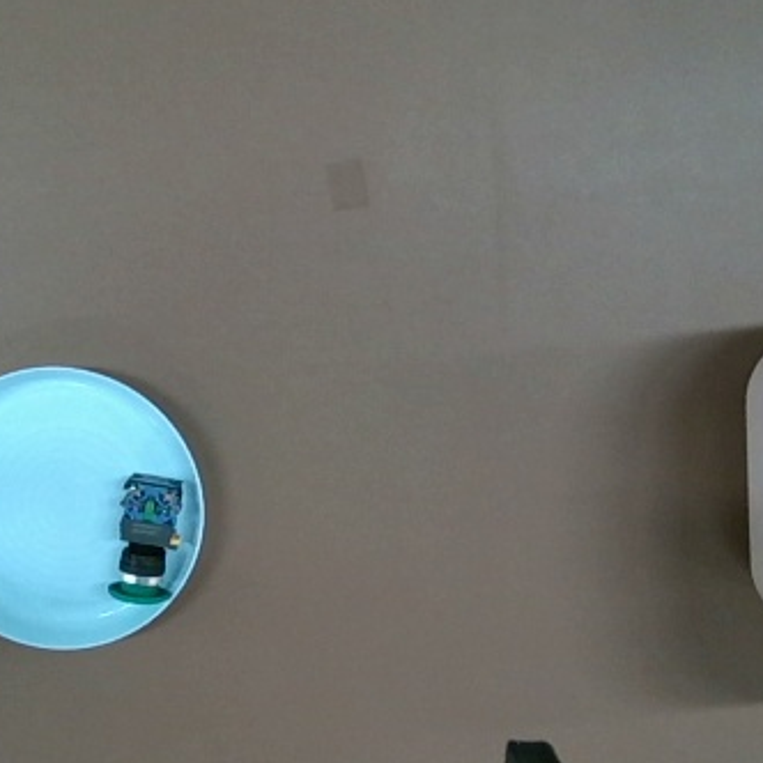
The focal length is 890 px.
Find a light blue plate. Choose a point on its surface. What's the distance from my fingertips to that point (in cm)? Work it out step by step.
Where the fingertips would meet: at (247, 760), depth ≈ 16.4 cm
Light blue plate: at (28, 460), depth ≈ 57.9 cm
Ahead = object depth - fingertip depth = 57.9 - 16.4 = 41.5 cm
Right of the fingertips ≈ -16.9 cm
Down from the fingertips ≈ -3.8 cm
Total distance = √(ahead² + right² + down²) = √(41.5² + (-16.9)² + (-3.8)²) = 45.0 cm
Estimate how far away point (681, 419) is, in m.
0.581
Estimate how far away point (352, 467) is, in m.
0.584
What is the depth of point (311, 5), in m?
0.546
